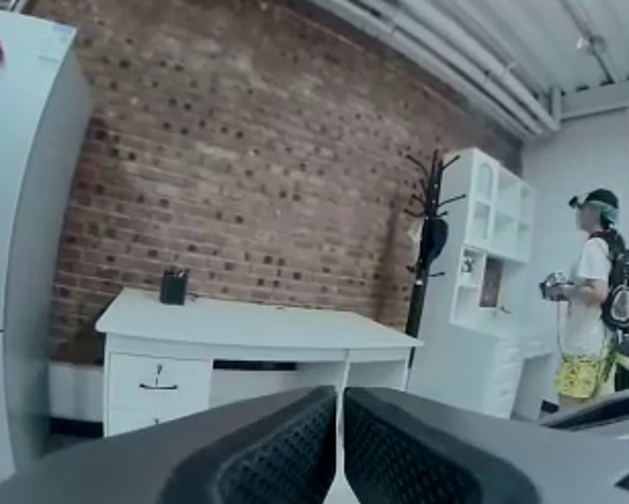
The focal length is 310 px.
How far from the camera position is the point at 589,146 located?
213.4 centimetres

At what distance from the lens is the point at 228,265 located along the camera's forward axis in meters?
1.512

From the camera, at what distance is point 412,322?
1688 mm

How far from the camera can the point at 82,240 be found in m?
1.199

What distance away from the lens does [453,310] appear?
6.033 feet

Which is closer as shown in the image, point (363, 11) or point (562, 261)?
point (363, 11)

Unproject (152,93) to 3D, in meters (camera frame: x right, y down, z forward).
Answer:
(-0.766, -0.731, 1.271)

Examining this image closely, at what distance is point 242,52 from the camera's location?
4.724 feet

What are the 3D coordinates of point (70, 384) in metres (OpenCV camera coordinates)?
(-1.089, 0.594, 1.153)

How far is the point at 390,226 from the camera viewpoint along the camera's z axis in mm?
1970

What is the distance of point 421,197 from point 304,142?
37.27 inches

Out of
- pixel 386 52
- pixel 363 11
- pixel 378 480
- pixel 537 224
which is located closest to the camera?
pixel 378 480

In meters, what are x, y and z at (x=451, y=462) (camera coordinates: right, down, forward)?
(0.028, 0.045, 0.055)

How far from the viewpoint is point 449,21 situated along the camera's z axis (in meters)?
1.500

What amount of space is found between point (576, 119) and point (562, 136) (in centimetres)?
21.7

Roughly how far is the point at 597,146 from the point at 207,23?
320.0 cm

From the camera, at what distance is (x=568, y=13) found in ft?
4.601

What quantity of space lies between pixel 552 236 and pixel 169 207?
2.990m

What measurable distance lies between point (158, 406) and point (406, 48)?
95.01 inches

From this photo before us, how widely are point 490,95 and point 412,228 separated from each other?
152.1cm

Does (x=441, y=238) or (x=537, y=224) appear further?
(x=537, y=224)

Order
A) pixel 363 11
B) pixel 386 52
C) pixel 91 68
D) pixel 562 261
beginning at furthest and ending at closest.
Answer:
1. pixel 562 261
2. pixel 386 52
3. pixel 363 11
4. pixel 91 68
